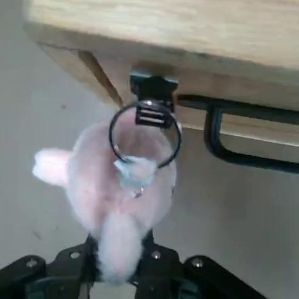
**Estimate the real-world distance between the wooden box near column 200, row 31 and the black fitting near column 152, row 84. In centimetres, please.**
4.4

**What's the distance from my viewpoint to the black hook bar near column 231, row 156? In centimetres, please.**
14.0

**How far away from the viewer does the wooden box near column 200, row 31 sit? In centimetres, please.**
6.3

